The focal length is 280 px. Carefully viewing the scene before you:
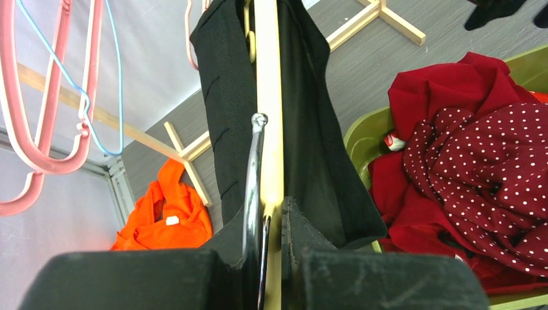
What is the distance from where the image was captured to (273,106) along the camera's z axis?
12.7 centimetres

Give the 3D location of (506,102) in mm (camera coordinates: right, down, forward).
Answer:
(312, -73, 369)

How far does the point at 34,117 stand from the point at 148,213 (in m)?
0.340

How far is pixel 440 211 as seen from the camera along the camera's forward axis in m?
0.352

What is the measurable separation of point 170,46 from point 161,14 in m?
0.078

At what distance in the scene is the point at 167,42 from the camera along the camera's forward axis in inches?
25.59

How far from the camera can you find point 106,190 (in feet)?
2.630

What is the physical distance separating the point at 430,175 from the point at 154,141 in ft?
1.691

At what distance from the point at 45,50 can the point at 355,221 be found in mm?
650

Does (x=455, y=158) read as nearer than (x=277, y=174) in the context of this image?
No

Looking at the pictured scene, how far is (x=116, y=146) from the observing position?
31.58 inches

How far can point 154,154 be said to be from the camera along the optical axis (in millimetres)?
754

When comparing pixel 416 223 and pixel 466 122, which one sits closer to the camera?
pixel 416 223

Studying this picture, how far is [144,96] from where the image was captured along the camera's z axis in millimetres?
724

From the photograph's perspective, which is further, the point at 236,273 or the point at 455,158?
the point at 455,158

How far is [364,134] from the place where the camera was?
44.4 centimetres

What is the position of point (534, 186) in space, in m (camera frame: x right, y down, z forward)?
(0.283, 0.032, 0.300)

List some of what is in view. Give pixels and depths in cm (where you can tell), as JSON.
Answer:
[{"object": "bar", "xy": [268, 97], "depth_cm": 12.7}, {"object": "skirt", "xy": [310, 129]}]
